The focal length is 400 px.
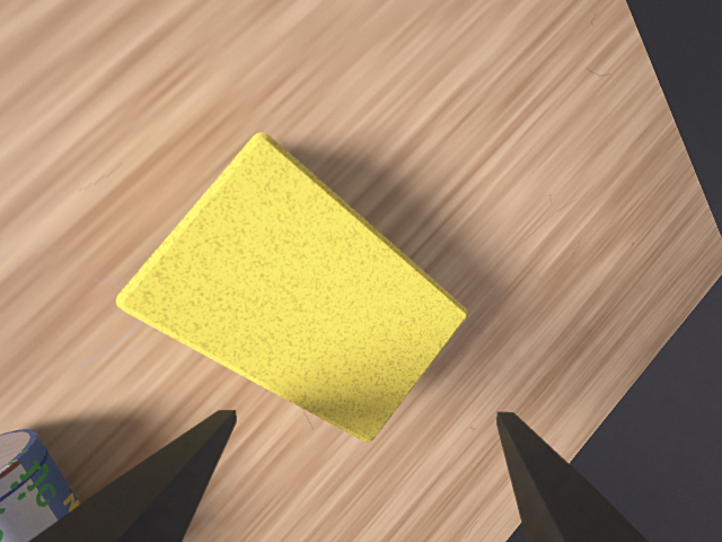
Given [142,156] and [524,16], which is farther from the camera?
[524,16]

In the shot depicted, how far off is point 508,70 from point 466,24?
2.7 cm

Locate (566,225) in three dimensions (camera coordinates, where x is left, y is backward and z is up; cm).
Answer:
(-10.6, -19.7, 2.3)

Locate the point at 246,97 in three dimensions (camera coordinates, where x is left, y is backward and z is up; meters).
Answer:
(0.039, -0.144, 0.060)

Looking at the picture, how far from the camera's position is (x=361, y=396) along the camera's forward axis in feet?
0.47

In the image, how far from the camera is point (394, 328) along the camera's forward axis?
0.459 feet

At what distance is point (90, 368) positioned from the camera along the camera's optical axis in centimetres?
14.9

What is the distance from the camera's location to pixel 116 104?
0.441ft

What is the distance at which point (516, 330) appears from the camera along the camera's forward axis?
0.20 m

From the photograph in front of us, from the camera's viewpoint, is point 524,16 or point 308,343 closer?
point 308,343

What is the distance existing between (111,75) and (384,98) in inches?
3.50

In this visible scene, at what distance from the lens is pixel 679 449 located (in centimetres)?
142.8

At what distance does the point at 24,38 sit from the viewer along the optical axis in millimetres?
125

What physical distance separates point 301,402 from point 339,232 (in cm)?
5.7

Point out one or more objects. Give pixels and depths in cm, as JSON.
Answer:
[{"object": "sponge", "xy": [296, 293], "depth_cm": 12.7}]

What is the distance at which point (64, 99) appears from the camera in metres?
0.13

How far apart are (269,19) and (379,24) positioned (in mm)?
40
